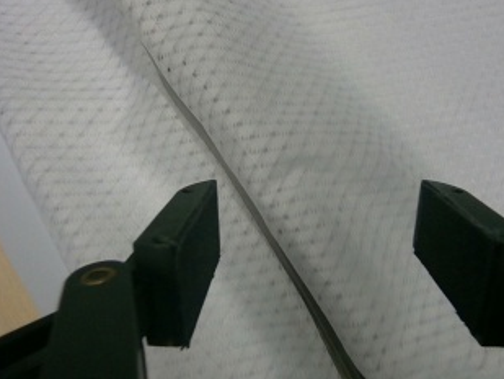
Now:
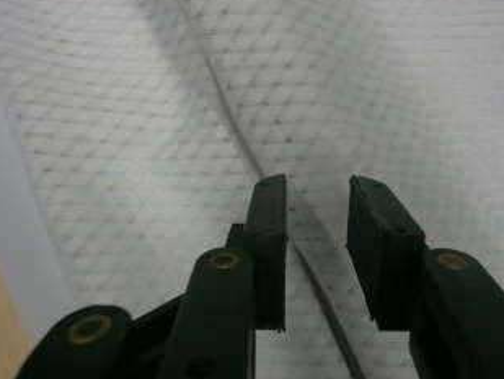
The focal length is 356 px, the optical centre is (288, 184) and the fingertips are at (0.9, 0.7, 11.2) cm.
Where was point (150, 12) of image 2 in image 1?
[93, 13]
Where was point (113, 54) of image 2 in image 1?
[67, 49]
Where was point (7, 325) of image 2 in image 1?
[9, 292]
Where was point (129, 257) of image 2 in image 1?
[110, 220]
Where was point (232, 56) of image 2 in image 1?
[159, 34]
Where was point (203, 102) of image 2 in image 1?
[153, 87]
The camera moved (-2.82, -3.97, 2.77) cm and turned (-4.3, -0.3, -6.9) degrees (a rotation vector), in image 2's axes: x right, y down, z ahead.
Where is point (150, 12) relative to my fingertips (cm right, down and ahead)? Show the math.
Same point in image 1: (93, 13)
Lens distortion: small
Corrected for the turn = (93, 13) rotated by (4.3, 0.3, 6.9) degrees = (112, -44)
Shift in y = -44 - 12 = -56 px
Pixels from centre = -44 - 184 = -228 px
Depth = (focal length * move down - pixels from centre * move ahead) / shift = (356 * (-3.97) - (-228) * 2.77) / (-56) = (-1413.32 - (-631.56)) / (-56) = -781.76 / (-56) = 14.0 cm
Right of the camera = (x - centre x) * depth / focal length = (150 - 288) * 14.0 / 356 = -5.4 cm
Down from the camera = (y - centre y) * depth / focal length = (12 - 184) * 14.0 / 356 = -6.8 cm
From the fingertips = (right, down, depth) - fingertips = (-5.4, -6.8, 14.0) - (0.9, 0.7, 11.2) = (-6.3, -7.5, 2.8) cm
Between the fingers? no
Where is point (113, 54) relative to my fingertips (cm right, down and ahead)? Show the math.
Same point in image 1: (67, 49)
Lens distortion: small
Corrected for the turn = (67, 49) rotated by (4.3, 0.3, 6.9) degrees = (82, -9)
Shift in y = -9 - 54 = -63 px
Pixels from centre = -9 - 184 = -193 px
Depth = (focal length * move down - pixels from centre * move ahead) / shift = (356 * (-3.97) - (-193) * 2.77) / (-63) = (-1413.32 - (-534.61)) / (-63) = -878.71 / (-63) = 13.9 cm
Right of the camera = (x - centre x) * depth / focal length = (113 - 288) * 13.9 / 356 = -6.8 cm
Down from the camera = (y - centre y) * depth / focal length = (54 - 184) * 13.9 / 356 = -5.1 cm
From the fingertips = (right, down, depth) - fingertips = (-6.8, -5.1, 13.9) - (0.9, 0.7, 11.2) = (-7.7, -5.8, 2.7) cm
Between the fingers? no
